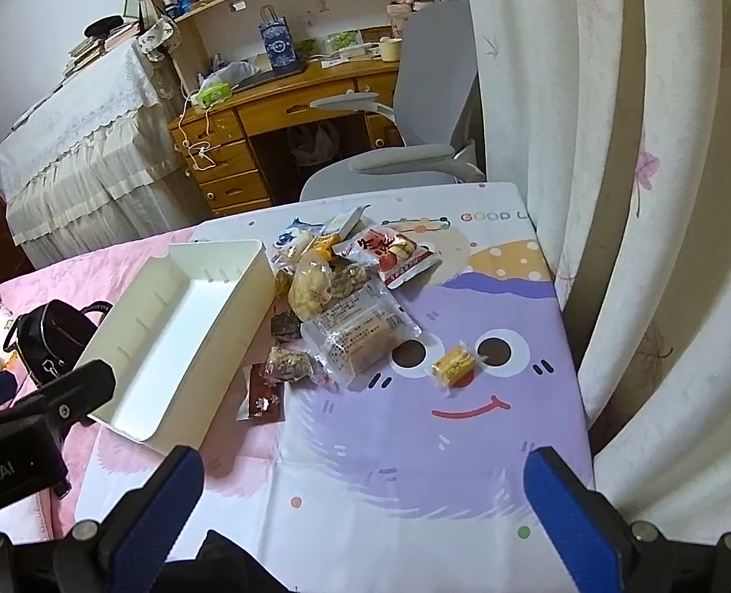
**Is the spot at (257,194) more remote from the camera than the spot at (453,71)? Reply YES or NO.**
YES.

**Say which is more distant from the camera: the spot at (612,157) or the spot at (535,138). Tell me briefly.**
The farther one is the spot at (535,138).

**0.4 m: is the spot at (315,218) farther than that from the camera? Reply YES or NO.**
YES.

